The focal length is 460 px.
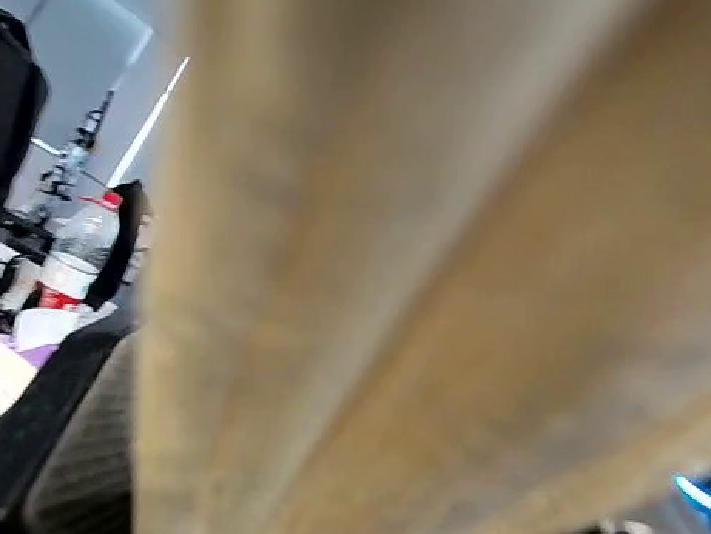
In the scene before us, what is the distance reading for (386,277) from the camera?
5.7 cm

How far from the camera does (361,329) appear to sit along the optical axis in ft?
0.17

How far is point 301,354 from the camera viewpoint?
0.05 metres

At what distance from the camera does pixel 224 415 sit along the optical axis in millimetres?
48

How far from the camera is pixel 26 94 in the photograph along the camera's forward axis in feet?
2.21

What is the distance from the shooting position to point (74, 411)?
0.169 ft
